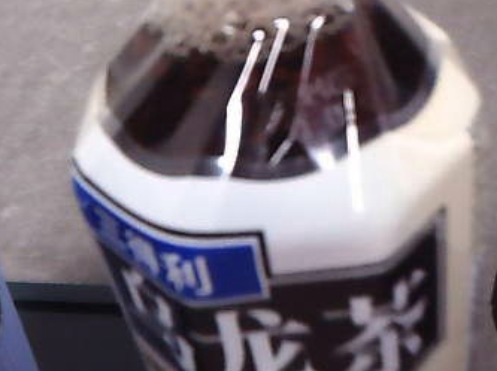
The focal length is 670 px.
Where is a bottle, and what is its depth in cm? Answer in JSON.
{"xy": [278, 227], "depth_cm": 8.0}
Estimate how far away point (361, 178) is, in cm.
7.9
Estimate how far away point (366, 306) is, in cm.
8.6
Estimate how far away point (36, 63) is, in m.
0.48
